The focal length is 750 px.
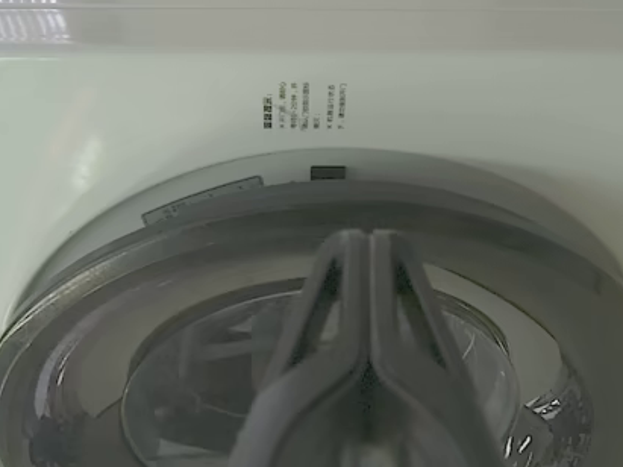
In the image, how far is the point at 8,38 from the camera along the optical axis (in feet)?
1.27

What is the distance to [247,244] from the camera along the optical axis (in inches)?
16.13

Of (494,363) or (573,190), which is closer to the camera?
(573,190)

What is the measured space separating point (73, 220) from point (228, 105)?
124mm

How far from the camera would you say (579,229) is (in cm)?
45.5

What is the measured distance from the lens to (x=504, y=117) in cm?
41.6

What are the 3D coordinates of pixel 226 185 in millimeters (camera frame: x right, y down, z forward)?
(-51, -28, 435)

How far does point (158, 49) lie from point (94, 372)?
22.6 centimetres

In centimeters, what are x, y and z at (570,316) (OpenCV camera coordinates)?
(15.8, 5.1, 46.1)

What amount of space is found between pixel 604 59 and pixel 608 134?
0.05 m

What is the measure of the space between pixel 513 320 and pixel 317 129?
190mm

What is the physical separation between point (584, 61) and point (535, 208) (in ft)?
0.30

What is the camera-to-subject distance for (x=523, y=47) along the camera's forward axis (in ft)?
1.30

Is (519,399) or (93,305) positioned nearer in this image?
(93,305)

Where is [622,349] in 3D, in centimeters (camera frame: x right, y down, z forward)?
(19.6, 7.4, 47.5)

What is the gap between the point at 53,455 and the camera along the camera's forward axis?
1.750 ft

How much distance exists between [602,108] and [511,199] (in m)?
0.07

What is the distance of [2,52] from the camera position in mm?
386

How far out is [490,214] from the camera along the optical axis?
41.4 cm

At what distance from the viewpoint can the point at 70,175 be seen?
1.417 feet
